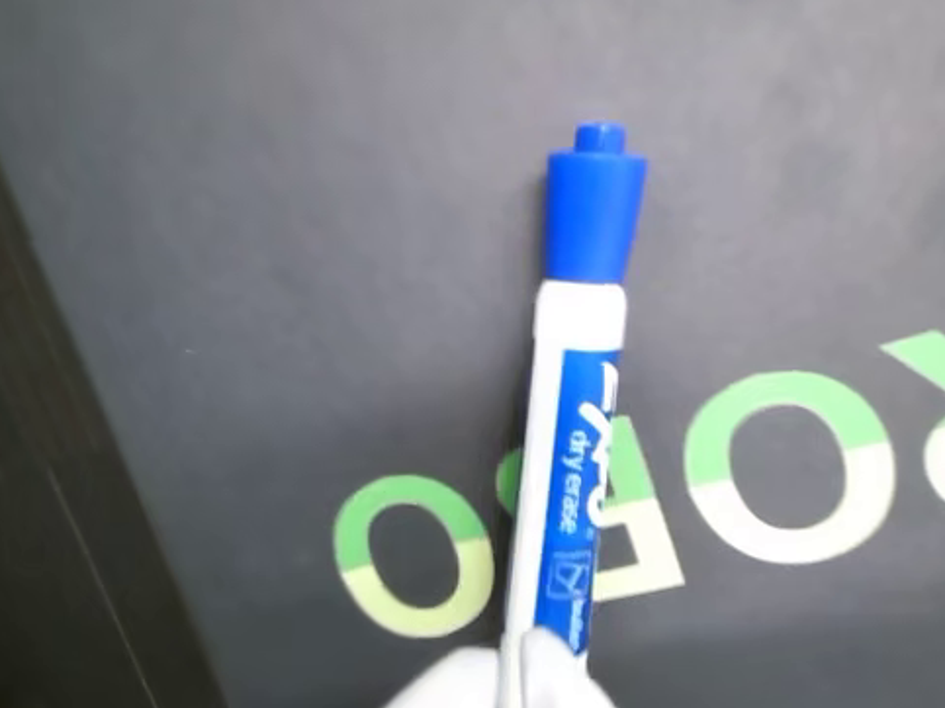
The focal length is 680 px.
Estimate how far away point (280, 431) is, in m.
0.158
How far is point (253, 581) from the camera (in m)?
0.168
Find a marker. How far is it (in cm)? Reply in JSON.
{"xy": [593, 177], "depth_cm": 11.6}
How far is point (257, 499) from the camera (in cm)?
16.3
